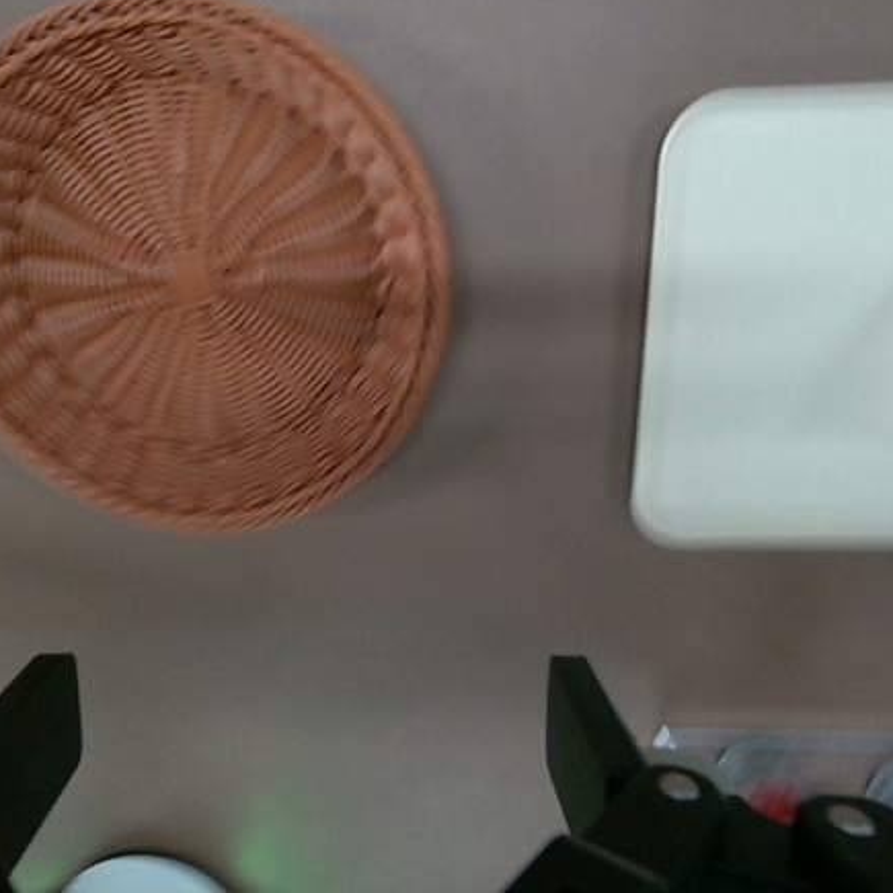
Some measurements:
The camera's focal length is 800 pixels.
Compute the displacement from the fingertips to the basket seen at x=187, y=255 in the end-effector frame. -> left 9.8 centimeters, up 9.1 centimeters, forward 32.4 centimeters
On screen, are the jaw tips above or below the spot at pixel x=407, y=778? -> above
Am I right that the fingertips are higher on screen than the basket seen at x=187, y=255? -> no
